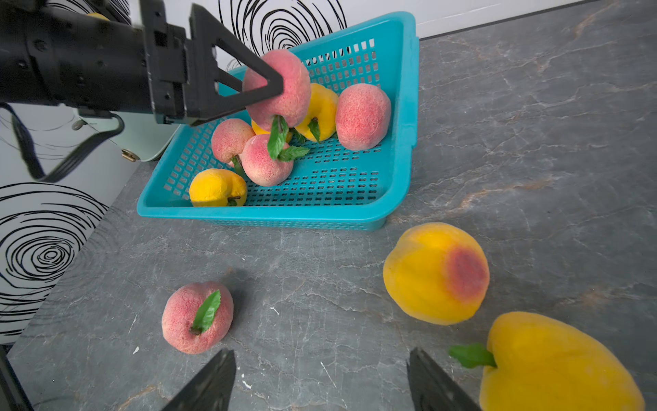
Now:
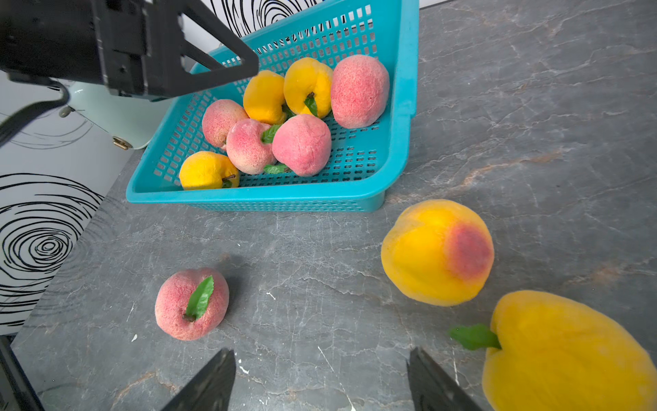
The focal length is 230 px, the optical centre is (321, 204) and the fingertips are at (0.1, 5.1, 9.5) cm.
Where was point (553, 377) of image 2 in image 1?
[544, 395]
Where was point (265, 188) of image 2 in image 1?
[272, 208]
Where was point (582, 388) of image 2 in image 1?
[570, 405]
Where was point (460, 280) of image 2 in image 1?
[458, 301]
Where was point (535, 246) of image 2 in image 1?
[528, 268]
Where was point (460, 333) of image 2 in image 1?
[458, 351]
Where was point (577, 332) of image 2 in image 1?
[566, 353]
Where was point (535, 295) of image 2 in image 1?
[527, 316]
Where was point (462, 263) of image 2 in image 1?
[460, 285]
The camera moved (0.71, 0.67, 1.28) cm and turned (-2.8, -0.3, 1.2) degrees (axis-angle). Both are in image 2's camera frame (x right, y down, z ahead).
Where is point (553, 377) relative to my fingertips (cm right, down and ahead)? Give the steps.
Match in image 1: (544, 395)
Lens distortion: small
Corrected for the turn = (544, 395) rotated by (2.8, 0.3, -1.2) degrees = (542, 373)
Disparity in x = 542 - 553 = -11 px
Pixels from centre = 542 - 321 = 221 px
Depth = (focal length × move right - pixels from centre × move ahead) / disparity = (230 × 0.71 - 221 × 1.28) / (-11) = (163.3 - 282.88) / (-11) = -119.58 / (-11) = 10.9 cm
Right of the camera ≈ 11.0 cm
Down from the camera ≈ 7.6 cm
From the fingertips = (right, down, depth) - fingertips = (11.0, 7.6, 10.9) - (0.1, 5.1, 9.5) = (10.9, 2.5, 1.4) cm
Would the fingertips close on that exact spot? no
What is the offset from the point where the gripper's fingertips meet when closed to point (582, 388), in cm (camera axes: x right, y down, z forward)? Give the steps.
Match in image 1: (570, 405)
Lens distortion: small
Corrected for the turn = (570, 405) rotated by (2.8, 0.3, -1.2) degrees = (567, 382)
Disparity in x = 567 - 582 = -15 px
Pixels from centre = 567 - 321 = 246 px
Depth = (focal length × move right - pixels from centre × move ahead) / disparity = (230 × 0.71 - 246 × 1.28) / (-15) = (163.3 - 314.88) / (-15) = -151.58 / (-15) = 10.1 cm
Right of the camera ≈ 11.5 cm
Down from the camera ≈ 7.5 cm
From the fingertips = (right, down, depth) - fingertips = (11.5, 7.5, 10.1) - (0.1, 5.1, 9.5) = (11.4, 2.4, 0.6) cm
Would the fingertips close on that exact spot? no
